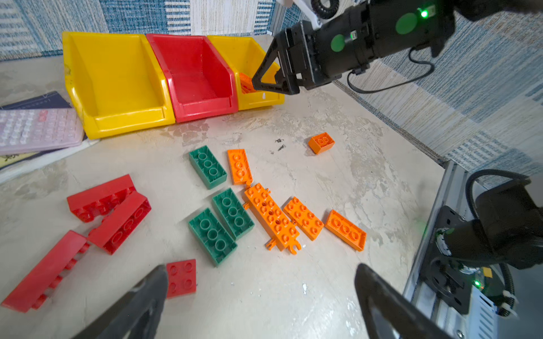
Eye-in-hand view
[request] how do i move the hand so it points straight at the calculator seen at (49,125), left/right and up/down
[reply] left: 29 cm and up: 1 cm
[request] Moving forward 30 cm along where it's aimed, does the hand stay short of the calculator seen at (49,125)? Return a boolean.
[reply] false
